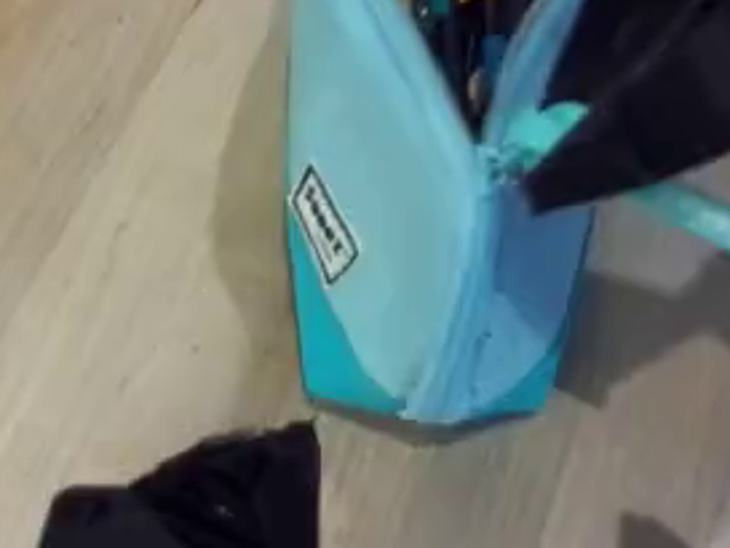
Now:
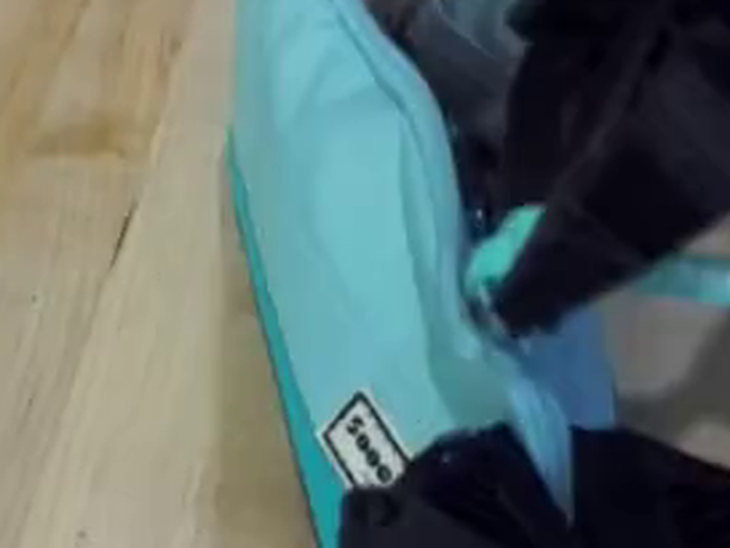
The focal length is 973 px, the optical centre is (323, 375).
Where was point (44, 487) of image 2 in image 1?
[97, 181]
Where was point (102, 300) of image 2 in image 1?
[181, 36]
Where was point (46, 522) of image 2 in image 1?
[94, 210]
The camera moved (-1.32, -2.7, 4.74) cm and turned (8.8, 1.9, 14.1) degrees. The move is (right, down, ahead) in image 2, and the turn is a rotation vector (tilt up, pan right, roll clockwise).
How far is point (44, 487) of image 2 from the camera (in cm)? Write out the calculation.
In image 1: (97, 181)
Lens distortion: small
Without the rotation = (97, 181) rotated by (-8.8, -1.9, -14.1) degrees = (44, 395)
Parallax in y = 395 − 487 = -92 px
Pixels from centre = 395 − 375 = 20 px
Depth = (focal length × move down − pixels from centre × move ahead) / parallax = (973 × (-2.7) − 20 × 4.74) / (-92) = (-2627.1 − 94.8) / (-92) = -2721.9 / (-92) = 29.6 cm
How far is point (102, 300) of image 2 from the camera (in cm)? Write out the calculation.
In image 1: (181, 36)
Lens distortion: small
Without the rotation = (181, 36) rotated by (-8.8, -1.9, -14.1) degrees = (96, 240)
Parallax in y = 240 − 300 = -60 px
Pixels from centre = 240 − 375 = -135 px
Depth = (focal length × move down − pixels from centre × move ahead) / parallax = (973 × (-2.7) − (-135) × 4.74) / (-60) = (-2627.1 − (-639.9)) / (-60) = -1987.2 / (-60) = 33.1 cm
